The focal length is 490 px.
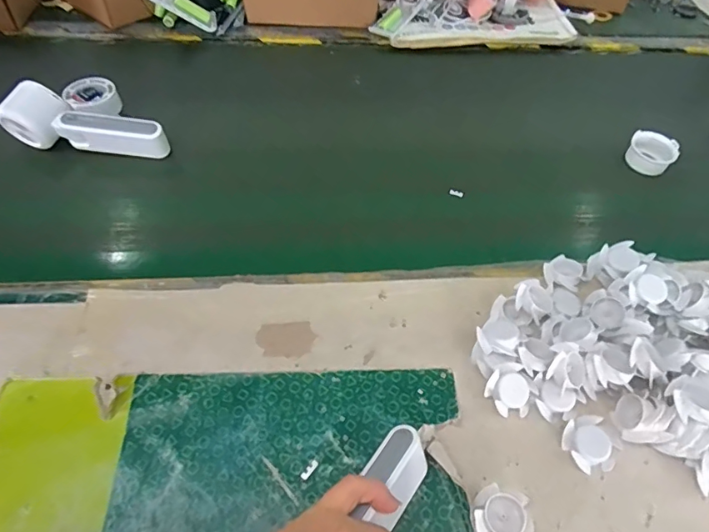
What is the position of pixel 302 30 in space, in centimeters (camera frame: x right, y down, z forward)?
(-7.7, -35.1, 72.4)

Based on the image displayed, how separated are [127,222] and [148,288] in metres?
0.18

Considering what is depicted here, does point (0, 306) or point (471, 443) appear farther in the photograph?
point (0, 306)

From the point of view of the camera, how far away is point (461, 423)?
0.39m

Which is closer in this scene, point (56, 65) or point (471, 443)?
point (471, 443)

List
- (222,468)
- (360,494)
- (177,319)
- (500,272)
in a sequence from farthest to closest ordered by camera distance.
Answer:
(500,272)
(177,319)
(222,468)
(360,494)

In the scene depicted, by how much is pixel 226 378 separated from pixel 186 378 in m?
0.03

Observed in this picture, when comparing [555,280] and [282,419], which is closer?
[282,419]

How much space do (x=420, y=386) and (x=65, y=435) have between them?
0.27 metres

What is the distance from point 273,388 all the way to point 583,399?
24.4cm

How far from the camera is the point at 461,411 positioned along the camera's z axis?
1.280 feet

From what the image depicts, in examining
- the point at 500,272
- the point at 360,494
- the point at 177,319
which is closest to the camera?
the point at 360,494

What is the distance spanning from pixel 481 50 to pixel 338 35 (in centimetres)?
21.4

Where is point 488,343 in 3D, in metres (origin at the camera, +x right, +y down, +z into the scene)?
(0.110, 0.063, 0.401)

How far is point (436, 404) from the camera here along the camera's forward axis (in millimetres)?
395

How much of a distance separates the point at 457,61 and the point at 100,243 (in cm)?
52.9

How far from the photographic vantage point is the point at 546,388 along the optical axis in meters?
0.39

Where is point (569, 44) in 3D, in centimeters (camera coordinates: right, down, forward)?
(32.5, -33.3, 71.5)

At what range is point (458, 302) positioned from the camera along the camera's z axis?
444 mm

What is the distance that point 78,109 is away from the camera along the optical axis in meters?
0.54

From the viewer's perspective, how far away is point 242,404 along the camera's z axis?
389 millimetres

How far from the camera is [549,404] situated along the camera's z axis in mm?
390

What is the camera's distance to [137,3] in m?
0.68
